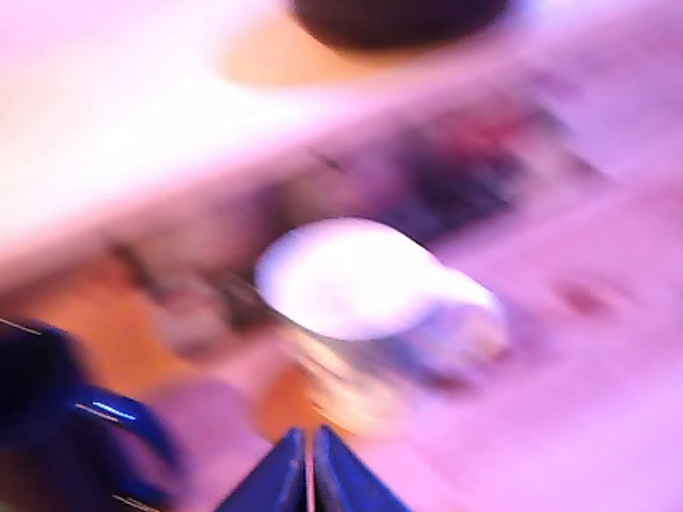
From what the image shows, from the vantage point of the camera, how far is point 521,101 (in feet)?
1.74

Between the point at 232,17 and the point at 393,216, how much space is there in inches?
7.31

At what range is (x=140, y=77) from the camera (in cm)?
48.5

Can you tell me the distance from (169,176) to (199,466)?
0.521 ft

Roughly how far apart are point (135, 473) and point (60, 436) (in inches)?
2.39

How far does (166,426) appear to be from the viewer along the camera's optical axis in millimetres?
429

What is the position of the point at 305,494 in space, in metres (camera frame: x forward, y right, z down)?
(0.110, -0.005, 0.036)

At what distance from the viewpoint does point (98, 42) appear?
0.55m

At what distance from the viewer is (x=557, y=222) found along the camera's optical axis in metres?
0.53

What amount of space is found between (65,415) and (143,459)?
0.07 meters

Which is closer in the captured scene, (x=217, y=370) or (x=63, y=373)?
(x=63, y=373)

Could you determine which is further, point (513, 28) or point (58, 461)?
point (513, 28)

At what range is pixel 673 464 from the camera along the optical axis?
364mm

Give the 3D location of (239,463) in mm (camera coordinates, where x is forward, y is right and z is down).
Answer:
(401, -55, 113)

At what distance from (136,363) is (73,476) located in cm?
13.4

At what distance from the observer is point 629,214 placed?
52.6 centimetres

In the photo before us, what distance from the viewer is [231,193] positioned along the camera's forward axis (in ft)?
1.34

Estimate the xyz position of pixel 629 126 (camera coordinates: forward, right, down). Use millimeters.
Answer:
(618, 226, -102)

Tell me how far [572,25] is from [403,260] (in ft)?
0.61

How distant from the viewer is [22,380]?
1.228ft

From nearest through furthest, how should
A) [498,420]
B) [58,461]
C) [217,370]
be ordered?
[58,461] → [498,420] → [217,370]

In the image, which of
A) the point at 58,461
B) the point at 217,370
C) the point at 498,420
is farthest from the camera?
the point at 217,370

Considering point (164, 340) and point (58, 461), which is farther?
point (164, 340)
